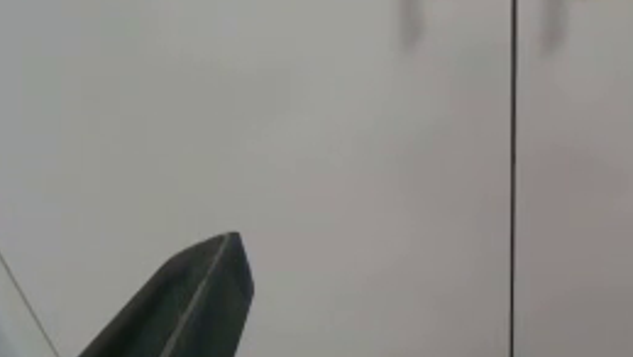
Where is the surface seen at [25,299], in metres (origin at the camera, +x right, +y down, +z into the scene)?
(-0.219, 0.095, 0.653)

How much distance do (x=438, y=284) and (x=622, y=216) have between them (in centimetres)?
13.8

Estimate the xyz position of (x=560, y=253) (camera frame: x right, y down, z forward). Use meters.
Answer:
(0.159, 0.048, 0.504)

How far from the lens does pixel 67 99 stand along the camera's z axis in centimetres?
53.0

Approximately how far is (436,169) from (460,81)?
0.207 feet

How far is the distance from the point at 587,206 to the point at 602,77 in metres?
0.089

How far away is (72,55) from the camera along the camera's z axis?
50.9 centimetres

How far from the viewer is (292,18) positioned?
17.99 inches

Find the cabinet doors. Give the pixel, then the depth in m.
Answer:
(516, 135), 0.463 m

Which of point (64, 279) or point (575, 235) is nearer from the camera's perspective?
point (575, 235)

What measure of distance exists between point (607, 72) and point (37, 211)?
1.297ft

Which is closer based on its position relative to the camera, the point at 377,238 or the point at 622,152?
the point at 622,152

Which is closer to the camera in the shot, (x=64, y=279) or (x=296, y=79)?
(x=296, y=79)

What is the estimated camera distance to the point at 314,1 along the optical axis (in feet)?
1.470

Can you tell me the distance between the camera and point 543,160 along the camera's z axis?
18.39 inches

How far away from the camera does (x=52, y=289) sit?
2.099ft

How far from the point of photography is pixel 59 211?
0.589 metres

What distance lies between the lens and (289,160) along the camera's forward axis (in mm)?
515
